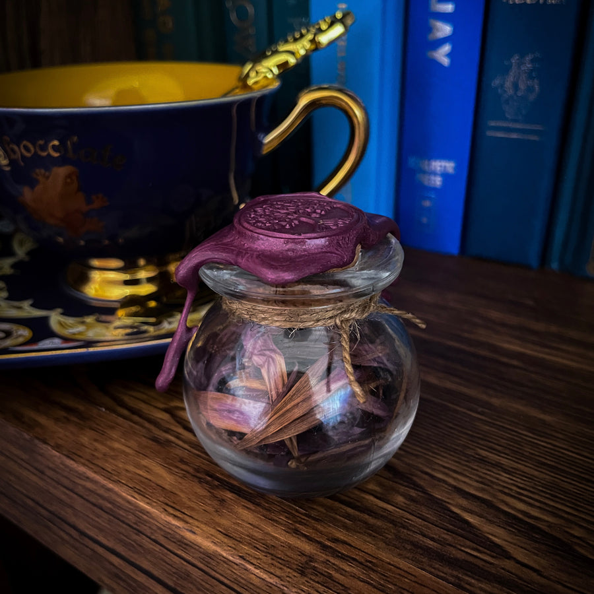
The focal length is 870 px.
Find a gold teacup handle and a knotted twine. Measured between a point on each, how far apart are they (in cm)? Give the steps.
Gold teacup handle: pixel (354, 122), depth ≈ 26.4 cm
Knotted twine: pixel (321, 317), depth ≈ 19.2 cm
Offset in the image plane ≈ 5.9 cm
Depth offset = 26.4 − 19.2 = 7.2 cm
Total distance = √(offset in the image plane² + depth offset²) = √(5.9² + 7.2²) = 9.3 cm
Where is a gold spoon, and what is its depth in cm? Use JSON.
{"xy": [291, 51], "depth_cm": 27.1}
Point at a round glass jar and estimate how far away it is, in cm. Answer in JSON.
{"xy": [302, 377], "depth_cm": 19.5}
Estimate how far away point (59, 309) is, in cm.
26.7
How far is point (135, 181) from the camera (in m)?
0.241
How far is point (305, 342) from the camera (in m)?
0.198
